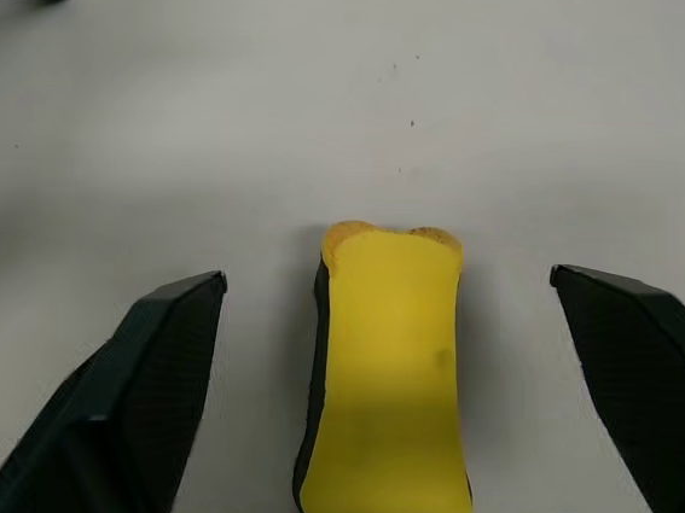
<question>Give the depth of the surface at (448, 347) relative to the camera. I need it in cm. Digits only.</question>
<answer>11.5</answer>
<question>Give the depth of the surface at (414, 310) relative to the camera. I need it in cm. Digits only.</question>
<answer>11.6</answer>
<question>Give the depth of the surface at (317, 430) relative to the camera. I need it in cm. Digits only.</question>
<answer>10.8</answer>
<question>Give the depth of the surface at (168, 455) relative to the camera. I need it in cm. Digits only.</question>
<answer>7.2</answer>
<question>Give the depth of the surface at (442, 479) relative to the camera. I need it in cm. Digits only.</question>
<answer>10.3</answer>
